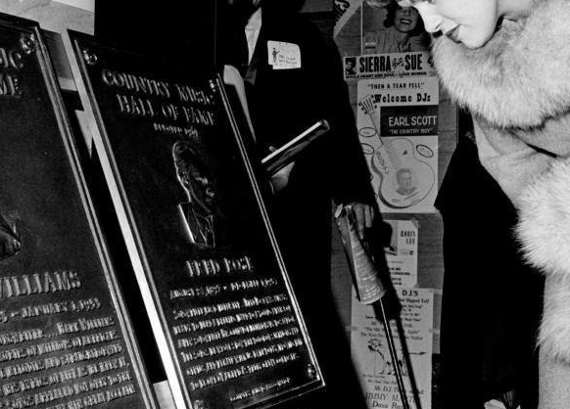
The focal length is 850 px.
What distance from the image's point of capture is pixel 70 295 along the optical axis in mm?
1211

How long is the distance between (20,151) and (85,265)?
0.61 feet

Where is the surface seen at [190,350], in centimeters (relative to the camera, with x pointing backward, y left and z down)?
(-132, 14, 22)

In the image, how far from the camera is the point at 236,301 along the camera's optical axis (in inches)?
57.4

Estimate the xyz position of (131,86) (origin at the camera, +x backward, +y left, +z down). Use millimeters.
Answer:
(-1454, 259, -200)

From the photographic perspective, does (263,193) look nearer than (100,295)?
No

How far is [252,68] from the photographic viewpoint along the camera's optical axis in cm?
335

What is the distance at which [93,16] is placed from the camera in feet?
5.59

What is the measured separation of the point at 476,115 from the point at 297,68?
1.55 m

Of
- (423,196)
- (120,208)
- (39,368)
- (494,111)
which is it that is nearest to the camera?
(39,368)

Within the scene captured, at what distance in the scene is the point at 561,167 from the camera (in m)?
1.65

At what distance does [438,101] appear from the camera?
3981 mm

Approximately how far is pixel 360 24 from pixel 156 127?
2810 mm

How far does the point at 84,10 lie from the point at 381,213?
8.58 ft

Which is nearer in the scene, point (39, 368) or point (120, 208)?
point (39, 368)

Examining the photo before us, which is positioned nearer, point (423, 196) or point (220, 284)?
point (220, 284)

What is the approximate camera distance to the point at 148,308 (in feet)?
4.26

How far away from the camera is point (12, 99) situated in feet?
4.05

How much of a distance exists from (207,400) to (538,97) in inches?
32.0

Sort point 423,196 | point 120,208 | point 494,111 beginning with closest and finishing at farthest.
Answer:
point 120,208, point 494,111, point 423,196

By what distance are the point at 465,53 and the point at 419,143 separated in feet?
7.71

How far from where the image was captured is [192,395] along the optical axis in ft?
4.23

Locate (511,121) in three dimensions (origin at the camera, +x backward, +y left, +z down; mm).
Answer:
(-1634, -442, -161)
